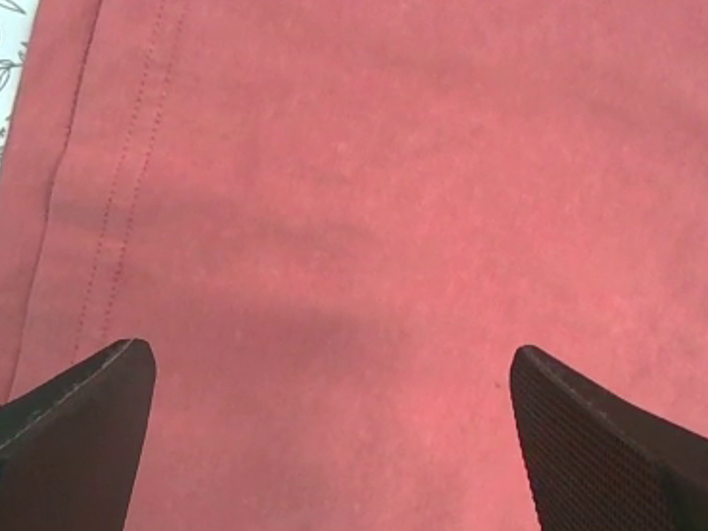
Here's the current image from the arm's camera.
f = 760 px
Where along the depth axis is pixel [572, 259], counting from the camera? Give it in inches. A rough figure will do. About 9 in.
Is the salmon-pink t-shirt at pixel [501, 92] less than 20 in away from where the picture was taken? Yes.
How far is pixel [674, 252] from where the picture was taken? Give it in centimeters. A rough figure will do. About 23 cm.
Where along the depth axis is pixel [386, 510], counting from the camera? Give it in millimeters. About 219 mm.
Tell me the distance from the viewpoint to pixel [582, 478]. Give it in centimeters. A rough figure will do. About 11 cm.
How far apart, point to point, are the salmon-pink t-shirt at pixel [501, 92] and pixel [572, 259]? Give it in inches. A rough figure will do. About 2 in.
